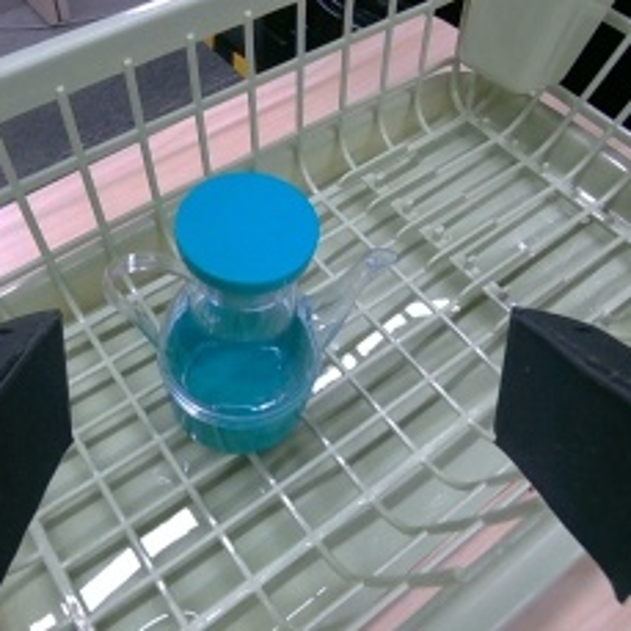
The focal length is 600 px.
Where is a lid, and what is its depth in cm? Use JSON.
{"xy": [246, 219], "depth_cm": 17.8}
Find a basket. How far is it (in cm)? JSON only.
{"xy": [381, 527], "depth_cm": 26.8}
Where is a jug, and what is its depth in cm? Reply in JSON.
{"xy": [243, 334], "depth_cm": 19.5}
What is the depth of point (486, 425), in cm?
29.0
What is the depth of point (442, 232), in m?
0.333
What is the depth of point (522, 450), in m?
0.096
